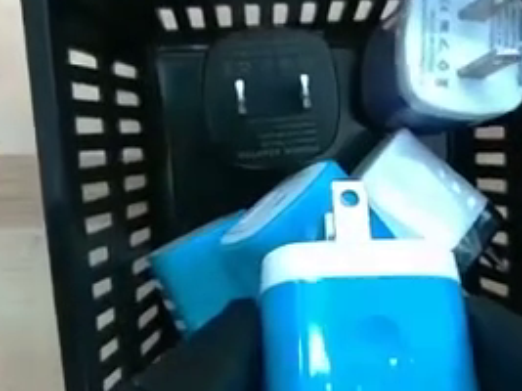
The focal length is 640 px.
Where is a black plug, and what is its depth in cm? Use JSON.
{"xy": [268, 98], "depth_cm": 15.5}
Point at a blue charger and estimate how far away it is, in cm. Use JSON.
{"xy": [372, 374], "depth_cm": 9.1}
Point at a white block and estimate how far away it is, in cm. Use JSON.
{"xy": [425, 198], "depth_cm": 15.1}
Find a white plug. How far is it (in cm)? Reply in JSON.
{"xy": [452, 43], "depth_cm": 13.9}
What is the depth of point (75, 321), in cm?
12.7
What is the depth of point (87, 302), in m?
0.131
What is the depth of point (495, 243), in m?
0.168
